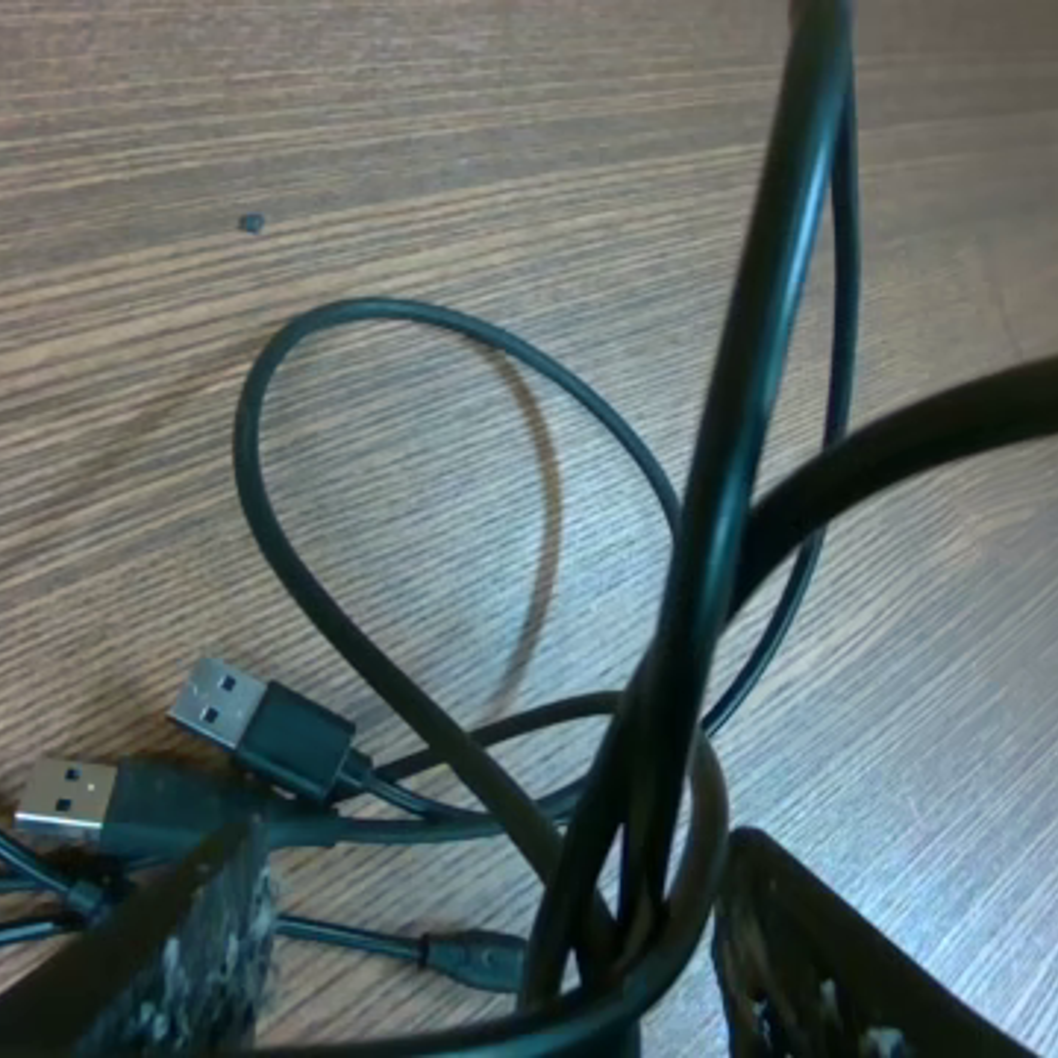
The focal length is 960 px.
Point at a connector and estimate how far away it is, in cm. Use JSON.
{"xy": [280, 733], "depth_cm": 16.5}
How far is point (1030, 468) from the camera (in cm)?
34.5
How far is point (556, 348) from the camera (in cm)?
23.1
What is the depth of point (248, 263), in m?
0.191
